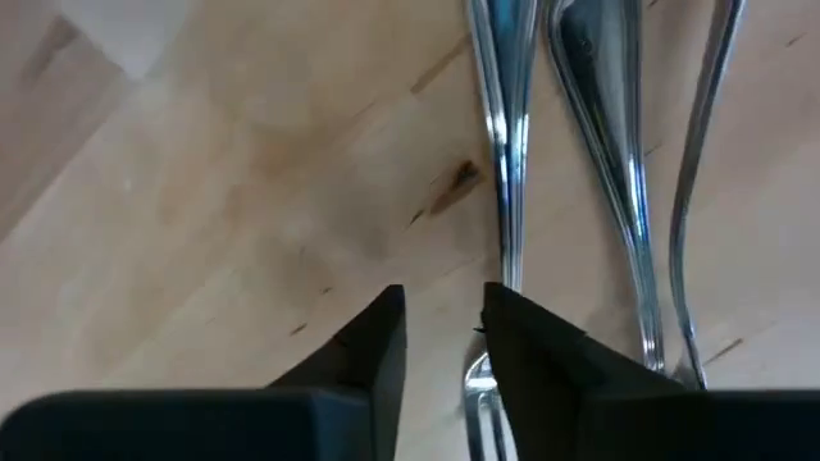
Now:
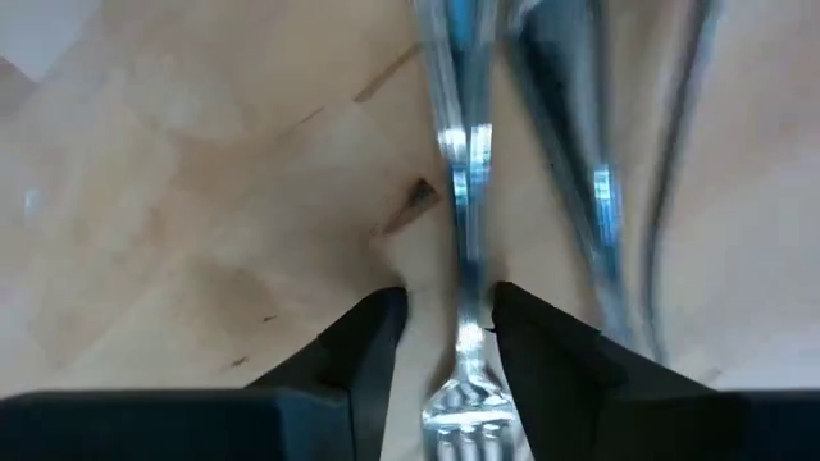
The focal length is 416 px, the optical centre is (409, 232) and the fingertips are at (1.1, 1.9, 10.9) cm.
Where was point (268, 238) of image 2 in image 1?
[327, 218]
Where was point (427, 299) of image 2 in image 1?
[470, 270]
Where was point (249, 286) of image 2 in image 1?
[310, 262]
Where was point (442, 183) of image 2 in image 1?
[487, 164]
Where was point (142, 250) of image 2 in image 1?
[222, 228]
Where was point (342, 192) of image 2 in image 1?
[397, 175]
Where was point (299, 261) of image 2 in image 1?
[354, 239]
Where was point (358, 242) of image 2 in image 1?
[408, 221]
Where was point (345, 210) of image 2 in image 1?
[398, 192]
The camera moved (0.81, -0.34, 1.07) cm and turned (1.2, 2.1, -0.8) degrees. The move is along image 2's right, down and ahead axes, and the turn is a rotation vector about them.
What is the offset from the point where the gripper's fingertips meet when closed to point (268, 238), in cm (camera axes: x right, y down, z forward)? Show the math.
In image 1: (327, 218)
Lens distortion: small
Corrected for the turn = (327, 218) rotated by (-1.2, -2.1, 0.8) degrees = (311, 225)
Parallax in x = 311 - 268 = 43 px
Pixels from centre = 311 - 409 = -98 px
Depth = (focal length * move right - pixels from centre * move ahead) / parallax = (416 * 0.81 - (-98) * 1.07) / 43 = (336.96 - (-104.86)) / 43 = 441.82 / 43 = 10.3 cm
Right of the camera = (x - centre x) * depth / focal length = (268 - 409) * 10.3 / 416 = -3.5 cm
Down from the camera = (y - centre y) * depth / focal length = (238 - 232) * 10.3 / 416 = 0.1 cm
From the fingertips = (right, down, depth) - fingertips = (-3.5, 0.1, 10.3) - (1.1, 1.9, 10.9) = (-4.6, -1.8, -0.6) cm
Is that point where the fingertips would close? maybe
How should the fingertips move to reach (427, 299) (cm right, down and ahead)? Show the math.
In image 1: (470, 270)
Lens distortion: small
Corrected for the turn = (470, 270) rotated by (-1.2, -2.1, 0.8) degrees = (454, 279)
Parallax in x = 454 - 427 = 27 px
Pixels from centre = 454 - 409 = 45 px
Depth = (focal length * move right - pixels from centre * move ahead) / parallax = (416 * 0.81 - 45 * 1.07) / 27 = (336.96 - 48.15) / 27 = 288.81 / 27 = 10.7 cm
Right of the camera = (x - centre x) * depth / focal length = (427 - 409) * 10.7 / 416 = 0.5 cm
Down from the camera = (y - centre y) * depth / focal length = (299 - 232) * 10.7 / 416 = 1.7 cm
From the fingertips = (right, down, depth) - fingertips = (0.5, 1.7, 10.7) - (1.1, 1.9, 10.9) = (-0.6, -0.2, -0.2) cm
Is that point where the fingertips would close? yes
